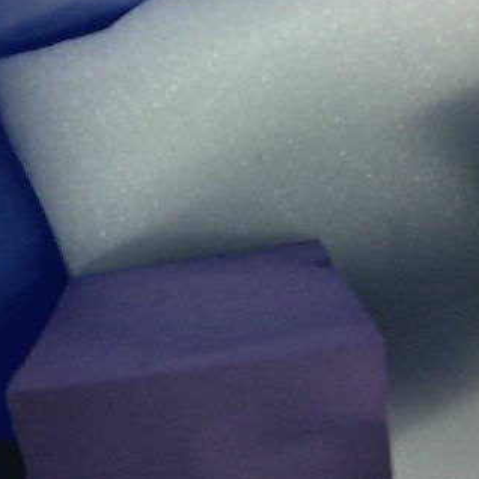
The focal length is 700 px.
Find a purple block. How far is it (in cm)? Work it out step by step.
Pixel: (199, 422)
Edges: (15, 428), (385, 407)
Span in pixels = √((385 − 15)² + (428 − 407)²) = 371 px
Physical span ≈ 6.4 cm
Distance = focal length × physical span / span in pixels = 700 × 6.4 / 371 = 12.1 cm
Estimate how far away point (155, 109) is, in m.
0.166
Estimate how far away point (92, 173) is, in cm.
16.9
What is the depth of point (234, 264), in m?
0.168
